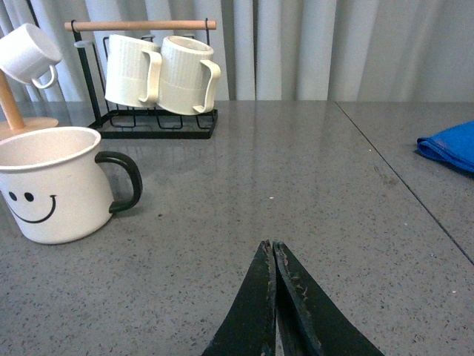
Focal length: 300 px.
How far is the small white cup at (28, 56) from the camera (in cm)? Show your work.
Real size: about 9.4 cm
Edges: (21, 82), (38, 28)
Size in the image = sqrt((38 - 21)^2 + (82 - 28)^2) = 57 px
Distance = focal length * real size / size in the image = 300 * 9.4 / 57 = 49.5 cm
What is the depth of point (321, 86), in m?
0.70
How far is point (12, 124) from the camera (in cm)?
53.1
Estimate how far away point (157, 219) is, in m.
0.31
